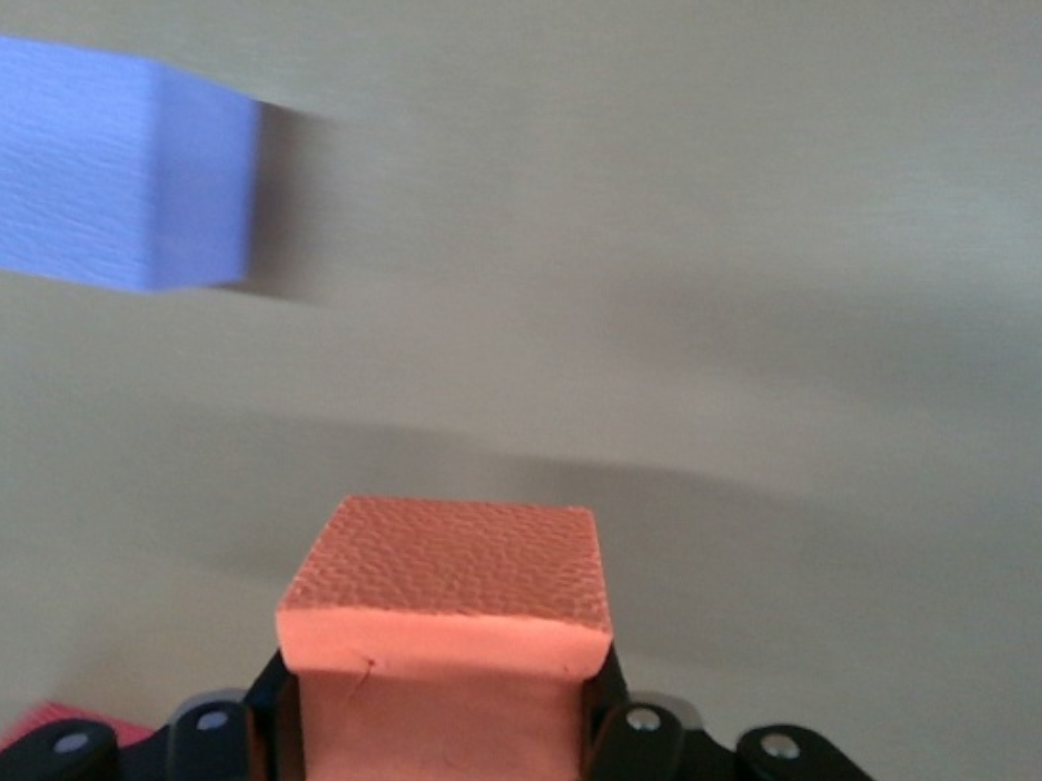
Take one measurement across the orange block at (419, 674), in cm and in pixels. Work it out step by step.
True size ≈ 5.3 cm
Edges: (298, 674), (594, 674)
Size in pixels = 594 - 298 = 296 px
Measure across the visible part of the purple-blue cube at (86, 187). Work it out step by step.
True size ≈ 6.1 cm
Edges: (72, 282), (108, 52)
Size in pixels = √((108 - 72)² + (282 - 52)²) = 233 px
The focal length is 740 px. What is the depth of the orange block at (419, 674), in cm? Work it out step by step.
Depth = focal length · true size / size in pixels = 740 · 5.3 / 296 = 13.2 cm
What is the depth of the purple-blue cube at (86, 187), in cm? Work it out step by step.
Depth = focal length · true size / size in pixels = 740 · 6.1 / 233 = 19.4 cm
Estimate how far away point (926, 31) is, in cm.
21.1
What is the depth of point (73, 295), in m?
0.266
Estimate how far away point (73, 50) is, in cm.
18.7
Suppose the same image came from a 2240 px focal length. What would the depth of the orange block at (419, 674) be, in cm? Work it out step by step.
Depth = focal length · true size / size in pixels = 2240 · 5.3 / 296 = 40.1 cm
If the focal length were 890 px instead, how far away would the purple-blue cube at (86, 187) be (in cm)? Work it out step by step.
Depth = focal length · true size / size in pixels = 890 · 6.1 / 233 = 23.3 cm
